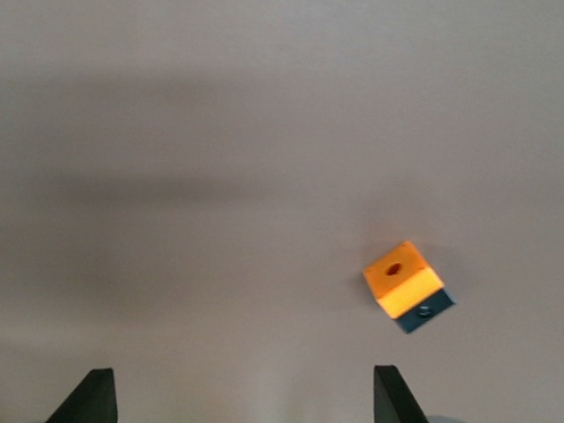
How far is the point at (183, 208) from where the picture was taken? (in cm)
Its depth is about 53.4cm.
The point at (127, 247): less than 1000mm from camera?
Yes.
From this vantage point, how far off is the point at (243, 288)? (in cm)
The camera is 57.9cm from the point at (243, 288).
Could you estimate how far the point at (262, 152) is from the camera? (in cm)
Maybe 51.5cm.
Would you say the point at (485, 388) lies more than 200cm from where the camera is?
No.
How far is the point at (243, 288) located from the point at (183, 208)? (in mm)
Approximately 135mm.
